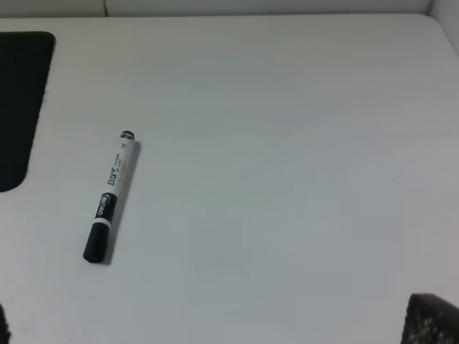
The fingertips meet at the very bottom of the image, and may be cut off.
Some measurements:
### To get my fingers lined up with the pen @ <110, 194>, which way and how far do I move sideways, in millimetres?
That's 68 millimetres to the left.

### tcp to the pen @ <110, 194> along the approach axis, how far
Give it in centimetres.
31.5 centimetres along the approach axis.

